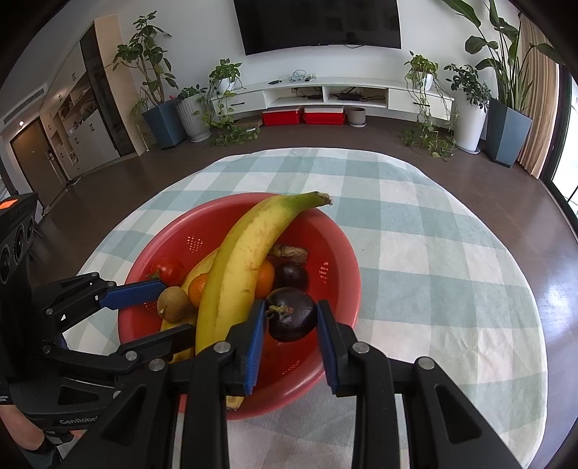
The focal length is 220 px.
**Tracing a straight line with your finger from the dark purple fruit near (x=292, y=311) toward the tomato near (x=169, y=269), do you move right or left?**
left

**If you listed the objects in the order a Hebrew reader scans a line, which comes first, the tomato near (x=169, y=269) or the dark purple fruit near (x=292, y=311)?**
the dark purple fruit

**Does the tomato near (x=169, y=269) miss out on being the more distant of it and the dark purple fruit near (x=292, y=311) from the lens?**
no

